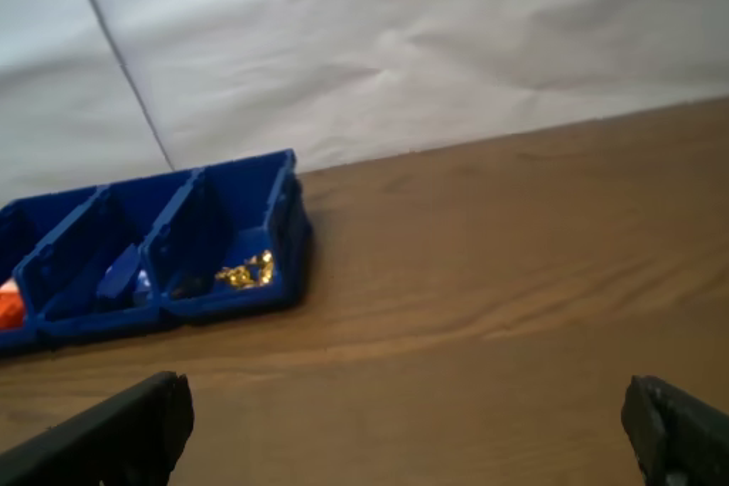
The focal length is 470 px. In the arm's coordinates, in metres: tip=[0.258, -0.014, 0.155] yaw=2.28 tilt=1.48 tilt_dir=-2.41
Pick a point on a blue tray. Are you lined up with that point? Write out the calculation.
Blue tray: pixel (294, 238)
Spot straight below the gripper: below the picture
Gap right in the picture ≈ -0.134 m
Gap up in the picture ≈ 0.273 m
Picture right, in the arm's axes = (cos(yaw), sin(yaw)) = (cos(2.28), sin(2.28)) = (-0.651, 0.759)
Picture up, in the arm's axes = (-sin(yaw), cos(yaw)) = (-0.759, -0.651)
Move = gap right × picture right + gap up × picture up = -0.134 × (-0.651, 0.759) + 0.273 × (-0.759, -0.651) = (-0.120, -0.279) m
New position = tip + move = (0.258, -0.014) + (-0.120, -0.279) = (0.138, -0.293) m
Length of the move = √((-0.120)² + (-0.279)²) = 0.304 m
Lined up (within 0.02 m)? 0.304 ≥ 0.02, so no
